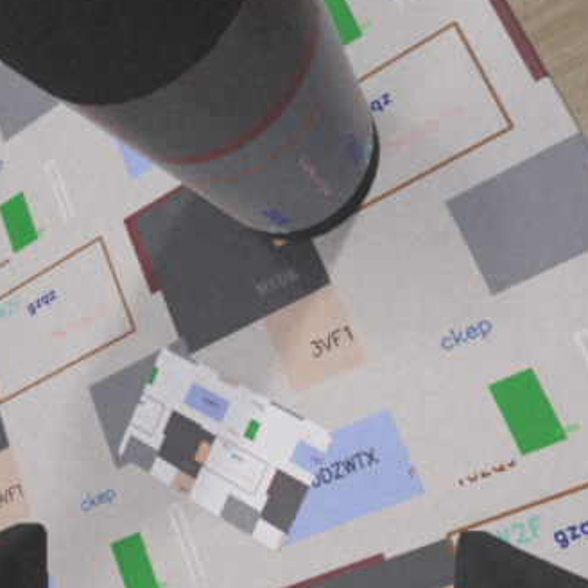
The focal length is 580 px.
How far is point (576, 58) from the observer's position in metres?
0.893

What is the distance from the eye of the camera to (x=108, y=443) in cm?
26.0

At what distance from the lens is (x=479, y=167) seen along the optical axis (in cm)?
22.8

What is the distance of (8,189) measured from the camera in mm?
299

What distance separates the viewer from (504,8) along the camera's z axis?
23.4 centimetres

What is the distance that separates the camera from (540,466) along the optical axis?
205 millimetres

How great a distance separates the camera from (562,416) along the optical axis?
8.07 inches

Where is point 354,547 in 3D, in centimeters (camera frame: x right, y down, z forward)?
(2.3, 9.9, 22.0)

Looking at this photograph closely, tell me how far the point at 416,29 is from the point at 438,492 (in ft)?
0.593

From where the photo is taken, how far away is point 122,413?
26.0cm

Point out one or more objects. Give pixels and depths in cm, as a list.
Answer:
- bottle (146, 9): 10.6 cm
- card (224, 447): 24.1 cm

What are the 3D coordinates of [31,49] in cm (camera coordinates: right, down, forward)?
(-4.7, -4.4, 10.9)
